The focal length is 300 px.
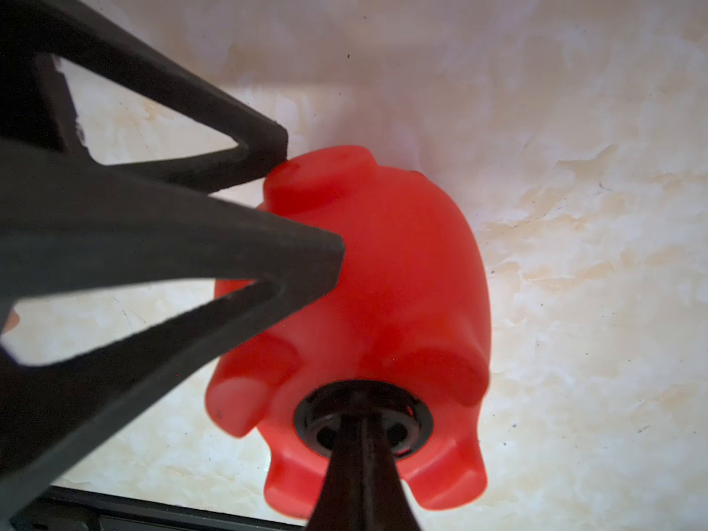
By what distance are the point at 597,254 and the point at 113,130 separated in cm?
28.1

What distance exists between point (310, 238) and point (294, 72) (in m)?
0.127

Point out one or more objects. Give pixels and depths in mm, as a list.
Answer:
- plug [311, 414]: 90 mm

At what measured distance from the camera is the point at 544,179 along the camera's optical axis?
0.506 ft

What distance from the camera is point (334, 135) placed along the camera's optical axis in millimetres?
158

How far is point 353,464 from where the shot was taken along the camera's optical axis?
2.82 inches

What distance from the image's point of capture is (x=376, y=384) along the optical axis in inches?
3.26

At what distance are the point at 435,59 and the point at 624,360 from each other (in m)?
0.199

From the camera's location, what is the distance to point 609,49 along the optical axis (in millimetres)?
134

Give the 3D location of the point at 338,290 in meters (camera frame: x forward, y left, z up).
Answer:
(0.078, 0.004, -0.006)

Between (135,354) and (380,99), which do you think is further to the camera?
(380,99)

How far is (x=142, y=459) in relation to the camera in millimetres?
248

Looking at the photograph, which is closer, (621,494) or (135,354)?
(135,354)

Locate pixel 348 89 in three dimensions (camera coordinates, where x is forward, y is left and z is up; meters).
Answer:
(0.151, 0.003, 0.085)

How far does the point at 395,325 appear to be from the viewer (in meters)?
0.074

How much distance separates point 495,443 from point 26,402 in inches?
9.40

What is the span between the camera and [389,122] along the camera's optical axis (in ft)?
0.504

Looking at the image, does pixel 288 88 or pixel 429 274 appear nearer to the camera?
pixel 429 274
